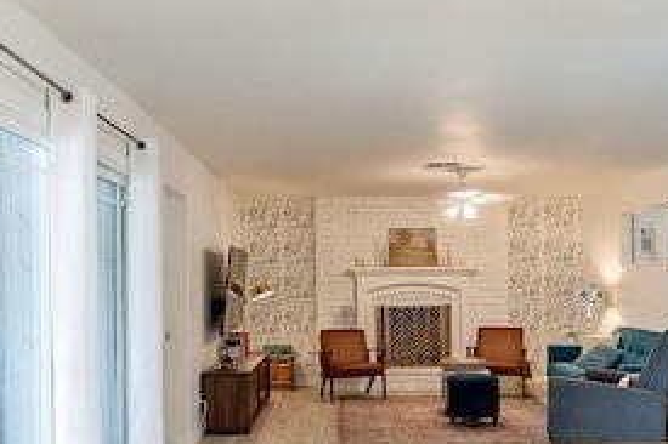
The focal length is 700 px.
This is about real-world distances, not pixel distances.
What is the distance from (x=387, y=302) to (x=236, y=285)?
2.37m

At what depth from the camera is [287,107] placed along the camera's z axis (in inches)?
171

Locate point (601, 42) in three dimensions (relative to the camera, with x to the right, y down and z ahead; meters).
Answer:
(1.19, -0.78, 3.21)

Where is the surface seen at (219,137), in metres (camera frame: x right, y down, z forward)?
(-0.82, -0.59, 5.22)

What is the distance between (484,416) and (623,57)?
3707mm

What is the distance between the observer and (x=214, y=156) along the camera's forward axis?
19.6ft

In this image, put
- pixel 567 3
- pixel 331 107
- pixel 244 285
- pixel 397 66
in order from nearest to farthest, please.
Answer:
pixel 567 3 → pixel 397 66 → pixel 331 107 → pixel 244 285

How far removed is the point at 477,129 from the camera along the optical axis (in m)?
4.92

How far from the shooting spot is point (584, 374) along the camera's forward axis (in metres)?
6.12

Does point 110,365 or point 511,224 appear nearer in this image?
point 110,365

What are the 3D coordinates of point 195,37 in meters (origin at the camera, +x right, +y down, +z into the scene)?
(-0.59, -0.77, 3.15)

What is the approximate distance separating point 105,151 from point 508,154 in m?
3.32

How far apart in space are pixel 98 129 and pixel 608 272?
6.24m

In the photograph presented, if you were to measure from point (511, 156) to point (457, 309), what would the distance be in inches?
126

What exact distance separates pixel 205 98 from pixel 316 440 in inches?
120

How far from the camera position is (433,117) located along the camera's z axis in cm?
455

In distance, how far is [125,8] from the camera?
2.84 m

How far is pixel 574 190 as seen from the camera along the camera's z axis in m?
8.23

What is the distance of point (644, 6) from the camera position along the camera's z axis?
282 cm

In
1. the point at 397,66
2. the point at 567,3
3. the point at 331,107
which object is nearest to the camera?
the point at 567,3

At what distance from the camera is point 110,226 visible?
13.2ft

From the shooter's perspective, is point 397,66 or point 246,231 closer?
point 397,66

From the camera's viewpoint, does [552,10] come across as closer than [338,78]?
Yes
